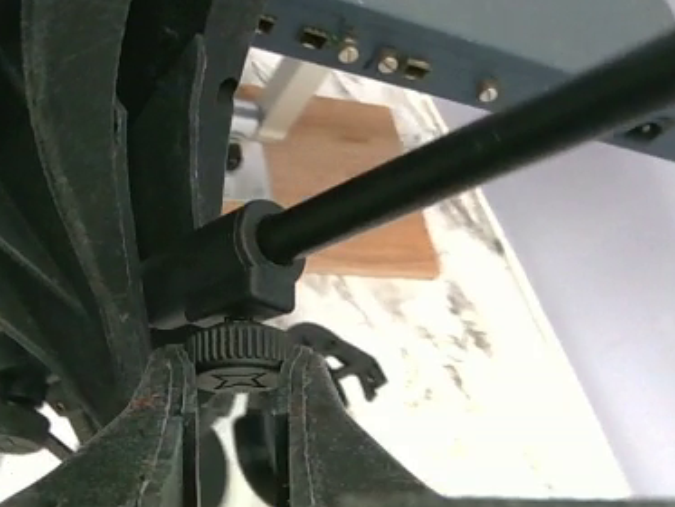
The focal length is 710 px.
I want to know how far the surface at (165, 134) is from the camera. 0.159 metres
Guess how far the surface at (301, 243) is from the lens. 0.132 metres
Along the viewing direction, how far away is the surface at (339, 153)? 0.744 metres
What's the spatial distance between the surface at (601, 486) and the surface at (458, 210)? 0.311 metres
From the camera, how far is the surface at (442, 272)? 0.732 metres
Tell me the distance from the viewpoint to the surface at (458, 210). 0.795 metres
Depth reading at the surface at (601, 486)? 0.669 metres
